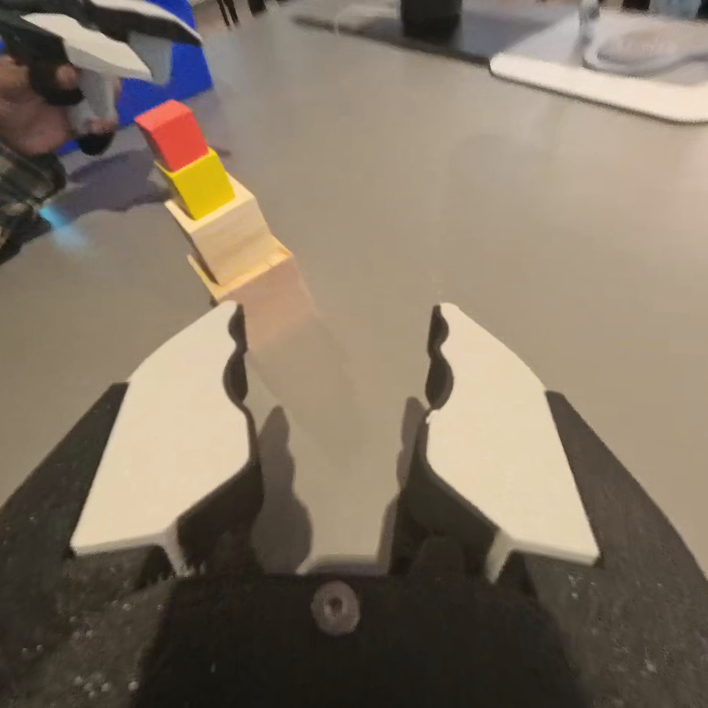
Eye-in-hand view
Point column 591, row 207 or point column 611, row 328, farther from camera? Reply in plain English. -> Of the pair point column 591, row 207 and point column 611, row 328, the one farther out is point column 591, row 207.
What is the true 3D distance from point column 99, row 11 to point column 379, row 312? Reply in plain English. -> In the real scene, point column 99, row 11 and point column 379, row 312 are separated by 32.4 cm, point to point.
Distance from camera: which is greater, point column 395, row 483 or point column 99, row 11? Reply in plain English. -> Between point column 99, row 11 and point column 395, row 483, the one that lies farther from the camera is point column 99, row 11.
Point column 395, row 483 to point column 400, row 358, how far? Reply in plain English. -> The straight-line distance between point column 395, row 483 and point column 400, row 358 is 7.2 cm.
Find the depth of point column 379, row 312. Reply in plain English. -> Measured from the camera, point column 379, row 312 is 25.6 cm away.
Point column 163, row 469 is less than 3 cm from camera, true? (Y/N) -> N
